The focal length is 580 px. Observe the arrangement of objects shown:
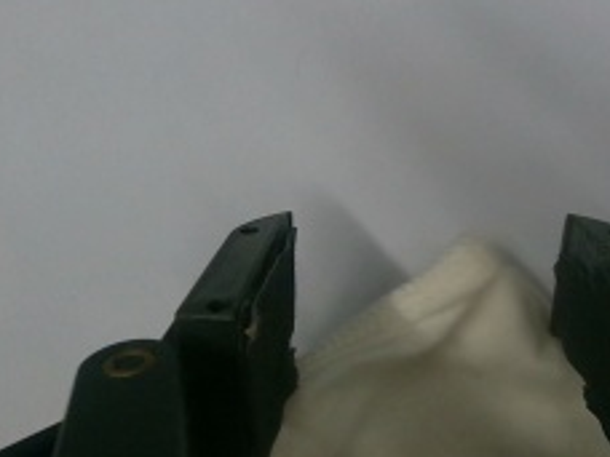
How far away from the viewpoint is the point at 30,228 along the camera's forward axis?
13.7 cm

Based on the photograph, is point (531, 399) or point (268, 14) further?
point (268, 14)

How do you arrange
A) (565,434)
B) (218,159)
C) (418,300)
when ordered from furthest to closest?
(218,159) > (418,300) > (565,434)

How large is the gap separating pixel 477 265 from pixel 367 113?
0.04 metres

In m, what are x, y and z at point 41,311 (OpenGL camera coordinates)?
(-0.055, -0.018, -0.129)

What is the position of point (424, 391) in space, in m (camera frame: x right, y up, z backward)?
(0.022, -0.030, -0.106)

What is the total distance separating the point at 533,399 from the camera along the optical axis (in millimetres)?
93

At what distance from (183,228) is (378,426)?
58mm

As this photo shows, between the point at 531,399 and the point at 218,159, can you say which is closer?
the point at 531,399

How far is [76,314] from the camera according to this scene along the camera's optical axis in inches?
4.98

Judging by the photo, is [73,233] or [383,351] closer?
[383,351]

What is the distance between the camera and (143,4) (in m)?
0.15

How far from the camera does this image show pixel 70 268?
0.13m

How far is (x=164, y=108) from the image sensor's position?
0.14 m

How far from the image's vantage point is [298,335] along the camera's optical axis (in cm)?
11.2

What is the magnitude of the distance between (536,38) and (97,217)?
0.10 meters

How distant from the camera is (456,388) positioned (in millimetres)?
105

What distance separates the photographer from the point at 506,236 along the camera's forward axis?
0.11 m

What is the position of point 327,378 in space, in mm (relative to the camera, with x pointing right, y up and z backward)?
(4, -26, -100)

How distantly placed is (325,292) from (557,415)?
4.8cm

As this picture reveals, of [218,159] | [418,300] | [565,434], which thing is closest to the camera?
[565,434]

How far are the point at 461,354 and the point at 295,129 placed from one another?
0.06 m

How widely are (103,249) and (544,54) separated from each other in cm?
10.5
